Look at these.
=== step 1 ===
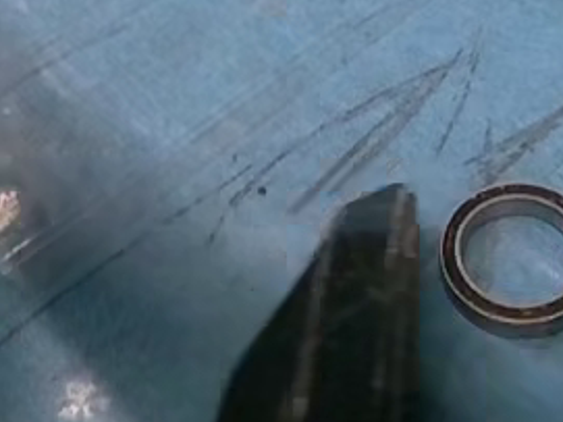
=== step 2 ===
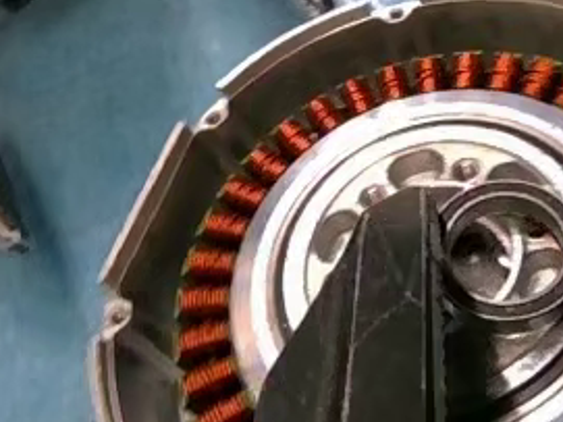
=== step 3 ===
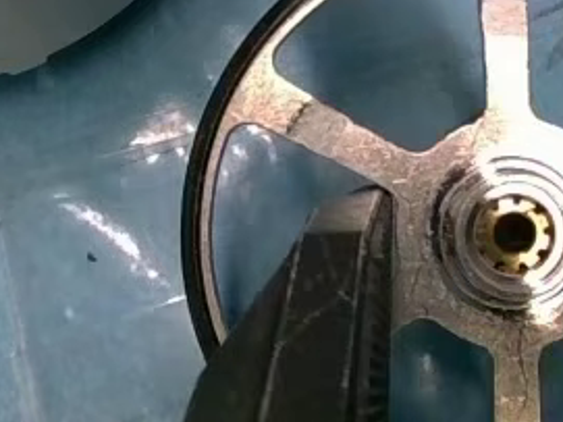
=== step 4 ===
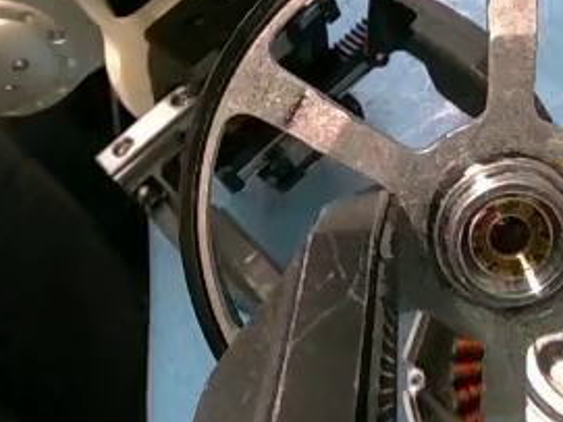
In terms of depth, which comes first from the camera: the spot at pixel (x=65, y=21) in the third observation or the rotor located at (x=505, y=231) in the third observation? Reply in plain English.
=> The rotor located at (x=505, y=231) in the third observation is closest.
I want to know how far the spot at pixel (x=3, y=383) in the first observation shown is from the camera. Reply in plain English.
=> Looks like 112 millimetres.
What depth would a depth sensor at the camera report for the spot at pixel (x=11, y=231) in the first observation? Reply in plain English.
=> 125 millimetres or so.
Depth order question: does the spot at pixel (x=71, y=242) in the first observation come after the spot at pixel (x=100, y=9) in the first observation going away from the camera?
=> No
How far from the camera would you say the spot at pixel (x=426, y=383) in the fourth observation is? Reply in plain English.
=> Its depth is about 172 millimetres.
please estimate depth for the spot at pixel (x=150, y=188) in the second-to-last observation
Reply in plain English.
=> 134 millimetres or so.
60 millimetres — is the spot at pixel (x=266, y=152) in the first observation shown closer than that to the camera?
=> No
